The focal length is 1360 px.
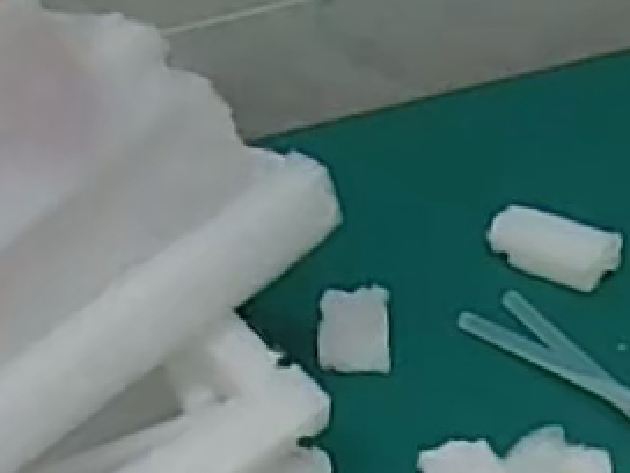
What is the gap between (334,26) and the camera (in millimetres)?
712

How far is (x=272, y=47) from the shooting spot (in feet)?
2.292

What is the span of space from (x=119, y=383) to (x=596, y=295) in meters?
0.233

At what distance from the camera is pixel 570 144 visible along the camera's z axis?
2.167 feet

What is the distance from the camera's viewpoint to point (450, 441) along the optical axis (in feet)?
1.712

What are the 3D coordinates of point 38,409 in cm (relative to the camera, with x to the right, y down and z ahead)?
(-8.8, 5.5, 43.4)

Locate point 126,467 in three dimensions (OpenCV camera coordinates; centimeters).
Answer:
(-6.3, 7.6, 45.3)

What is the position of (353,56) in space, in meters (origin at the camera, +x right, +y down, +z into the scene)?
(0.020, -0.096, 0.727)

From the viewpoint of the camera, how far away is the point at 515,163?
2.128 ft

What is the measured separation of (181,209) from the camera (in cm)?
46.1

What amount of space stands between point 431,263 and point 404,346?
4.8 centimetres

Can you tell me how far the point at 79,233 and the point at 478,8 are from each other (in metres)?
0.375

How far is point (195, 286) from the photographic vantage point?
0.465 meters

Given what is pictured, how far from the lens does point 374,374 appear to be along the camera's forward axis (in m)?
0.563

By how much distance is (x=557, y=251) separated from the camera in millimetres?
595
